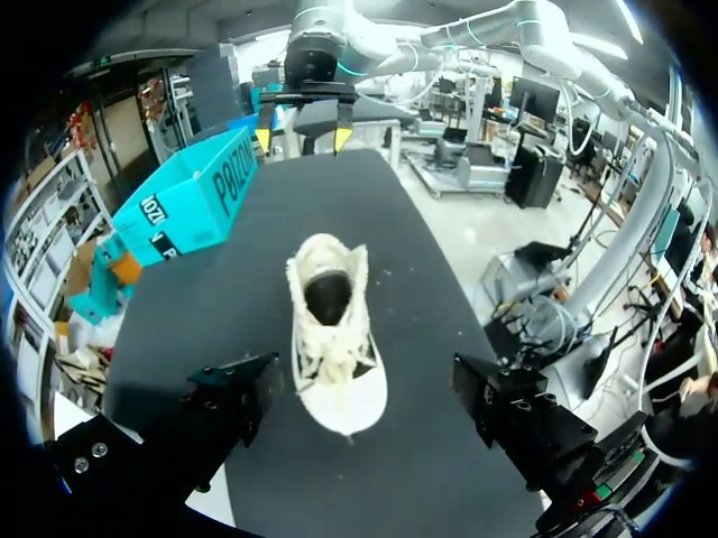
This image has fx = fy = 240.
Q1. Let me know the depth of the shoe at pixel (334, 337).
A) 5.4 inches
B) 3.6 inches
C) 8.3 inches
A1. C)

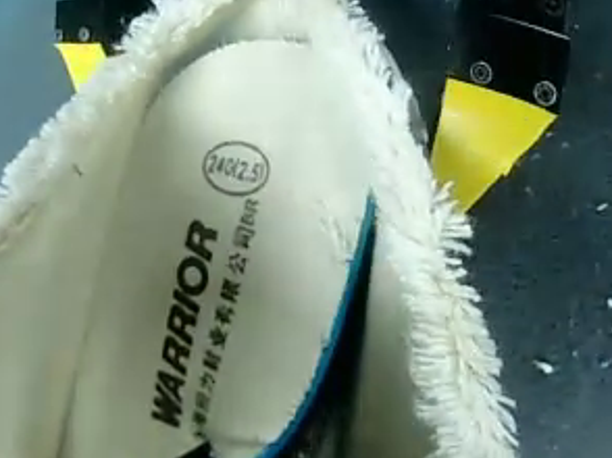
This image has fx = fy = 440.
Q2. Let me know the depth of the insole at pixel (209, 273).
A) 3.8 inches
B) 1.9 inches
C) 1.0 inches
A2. A)

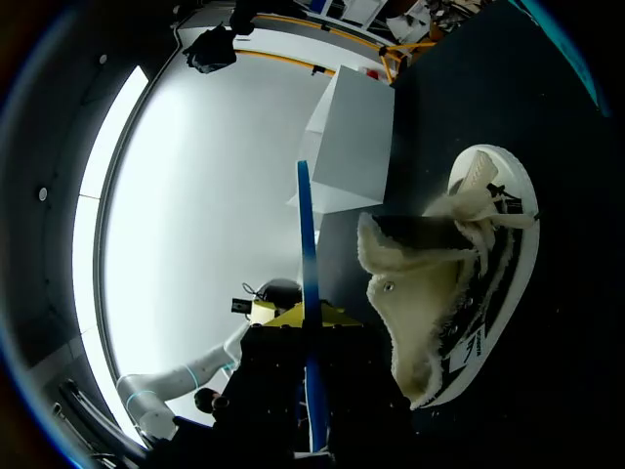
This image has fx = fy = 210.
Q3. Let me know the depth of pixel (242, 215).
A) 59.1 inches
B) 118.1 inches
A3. A)

